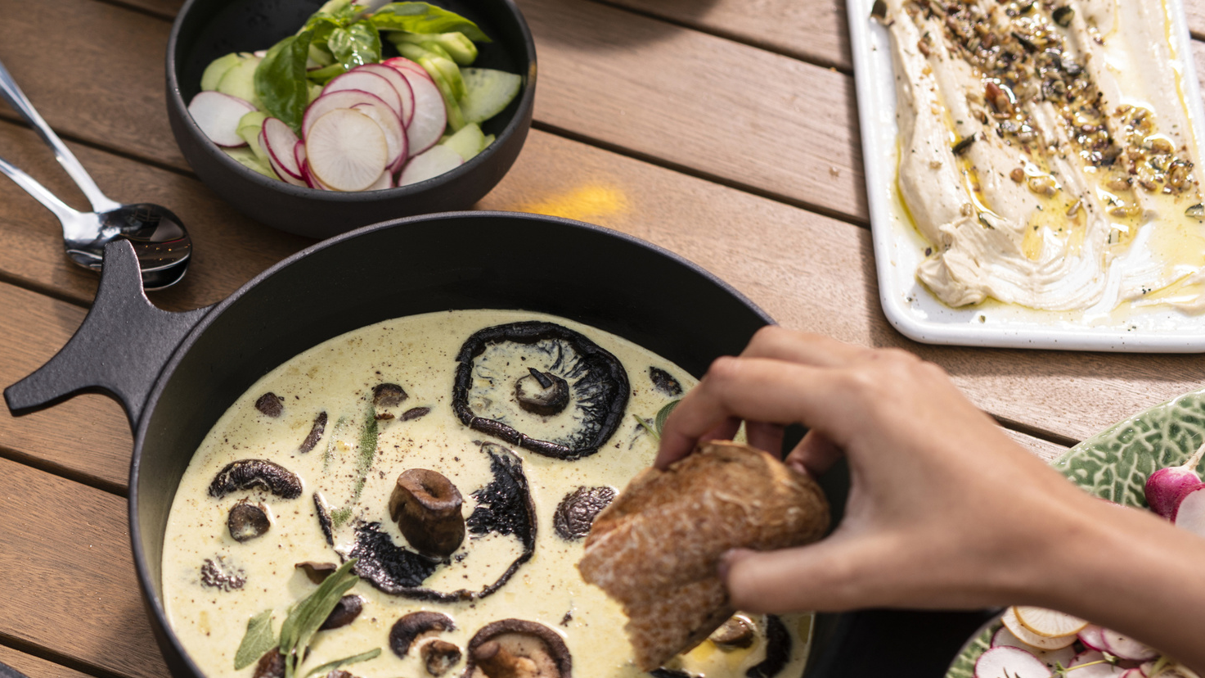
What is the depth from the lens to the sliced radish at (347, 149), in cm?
108.6
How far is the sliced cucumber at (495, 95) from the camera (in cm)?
111.1
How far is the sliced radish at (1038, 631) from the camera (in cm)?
98.5
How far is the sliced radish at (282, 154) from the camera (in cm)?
110.2
